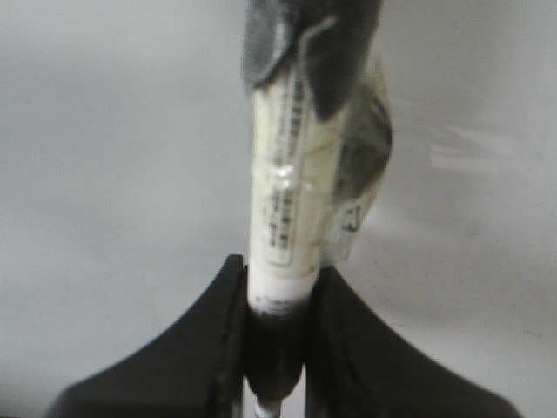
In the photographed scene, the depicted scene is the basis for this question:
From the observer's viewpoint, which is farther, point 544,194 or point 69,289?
point 69,289

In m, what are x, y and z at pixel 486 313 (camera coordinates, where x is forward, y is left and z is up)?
(0.143, -0.069, -0.041)

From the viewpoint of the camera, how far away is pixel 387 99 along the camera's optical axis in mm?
89

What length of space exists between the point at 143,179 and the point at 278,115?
58mm

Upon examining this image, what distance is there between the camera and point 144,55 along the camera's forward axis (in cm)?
8.7

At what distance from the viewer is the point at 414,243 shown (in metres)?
0.121

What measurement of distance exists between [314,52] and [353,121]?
1.03 inches

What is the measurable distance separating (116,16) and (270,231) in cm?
5.0

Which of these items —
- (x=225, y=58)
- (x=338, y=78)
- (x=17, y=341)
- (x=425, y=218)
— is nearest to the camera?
(x=338, y=78)

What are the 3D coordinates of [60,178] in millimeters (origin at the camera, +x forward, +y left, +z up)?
(112, 57, 3)

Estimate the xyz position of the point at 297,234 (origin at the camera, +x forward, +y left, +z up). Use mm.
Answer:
(80, -3, -8)

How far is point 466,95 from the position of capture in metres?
0.089

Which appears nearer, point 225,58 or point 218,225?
point 225,58

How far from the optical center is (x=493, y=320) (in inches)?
5.73

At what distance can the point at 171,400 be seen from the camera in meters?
0.055

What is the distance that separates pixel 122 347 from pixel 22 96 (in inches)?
4.67

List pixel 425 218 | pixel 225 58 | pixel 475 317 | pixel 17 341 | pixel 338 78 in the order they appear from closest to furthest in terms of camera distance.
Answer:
pixel 338 78, pixel 225 58, pixel 425 218, pixel 475 317, pixel 17 341

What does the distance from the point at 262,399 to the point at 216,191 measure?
5.2cm

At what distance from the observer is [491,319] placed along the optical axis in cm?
14.5

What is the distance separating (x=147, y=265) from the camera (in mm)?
136

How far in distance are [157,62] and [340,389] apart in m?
0.070

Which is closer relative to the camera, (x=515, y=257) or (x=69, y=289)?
(x=515, y=257)

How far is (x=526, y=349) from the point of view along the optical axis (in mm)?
158
